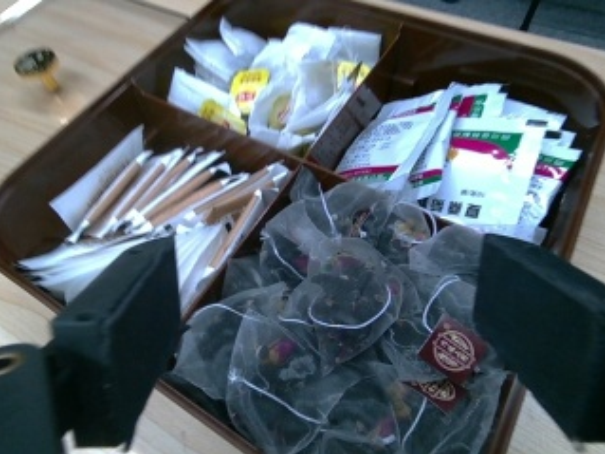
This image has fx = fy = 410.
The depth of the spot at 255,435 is 147 mm.
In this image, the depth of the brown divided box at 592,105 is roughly 232 mm.
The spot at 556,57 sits 236 mm from the camera.
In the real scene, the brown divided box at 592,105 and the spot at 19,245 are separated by 320 mm, point to point.
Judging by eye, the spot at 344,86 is 240 mm from the camera.
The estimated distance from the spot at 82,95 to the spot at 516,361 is 362 mm.
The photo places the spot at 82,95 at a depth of 334 mm.
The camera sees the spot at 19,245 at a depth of 211 mm.
